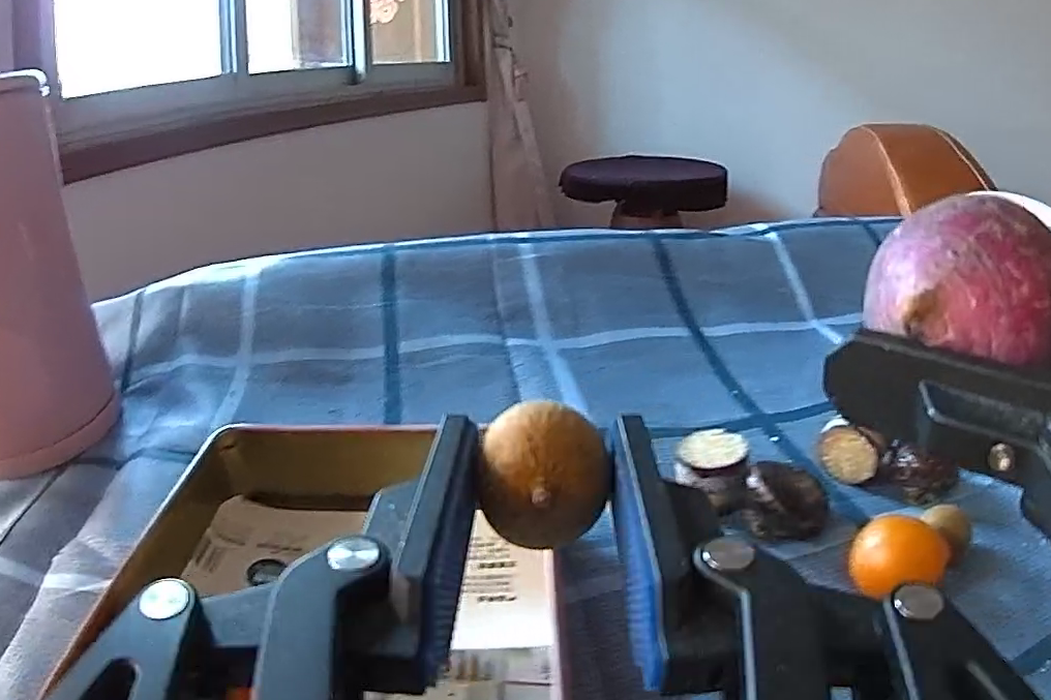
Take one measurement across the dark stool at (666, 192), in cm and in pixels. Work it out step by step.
Real span ~ 58.8 cm
Edge pixels: (560, 192), (728, 192)
Apparent span = 728 - 560 = 168 px
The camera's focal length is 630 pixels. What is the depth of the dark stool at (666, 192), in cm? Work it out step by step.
Distance = focal length * real span / apparent span = 630 * 58.8 / 168 = 220.5 cm
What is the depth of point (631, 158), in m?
2.433
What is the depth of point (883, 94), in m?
2.177
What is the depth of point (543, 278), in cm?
45.9
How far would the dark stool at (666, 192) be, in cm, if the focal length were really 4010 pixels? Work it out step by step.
Distance = focal length * real span / apparent span = 4010 * 58.8 / 168 = 1403.5 cm
